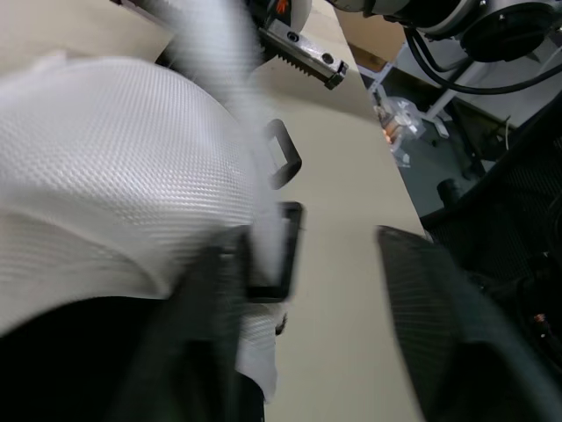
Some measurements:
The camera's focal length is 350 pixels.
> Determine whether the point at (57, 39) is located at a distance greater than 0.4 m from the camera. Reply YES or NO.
NO
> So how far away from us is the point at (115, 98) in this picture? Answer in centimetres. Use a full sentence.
The point at (115, 98) sits 8.8 cm from the camera.
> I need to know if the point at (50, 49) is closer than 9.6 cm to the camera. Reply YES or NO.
NO
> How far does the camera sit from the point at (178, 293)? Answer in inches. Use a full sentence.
Along the camera's viewing axis, the point at (178, 293) is 2.6 in out.
